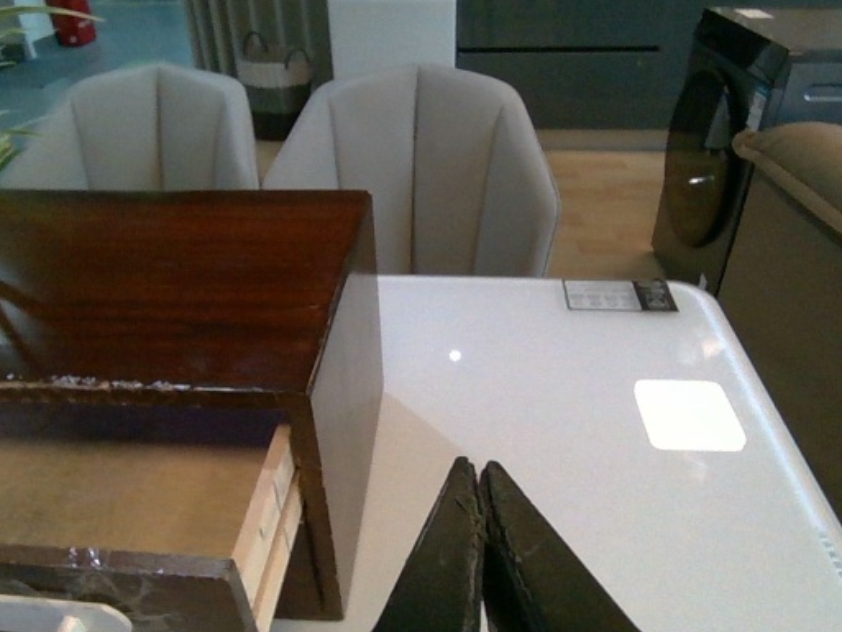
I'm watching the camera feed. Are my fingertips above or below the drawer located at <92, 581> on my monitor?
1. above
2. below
1. above
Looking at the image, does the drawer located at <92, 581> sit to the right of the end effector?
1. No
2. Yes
1. No
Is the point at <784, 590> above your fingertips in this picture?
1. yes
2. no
2. no
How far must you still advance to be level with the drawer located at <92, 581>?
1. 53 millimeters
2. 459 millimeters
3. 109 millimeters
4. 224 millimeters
3. 109 millimeters
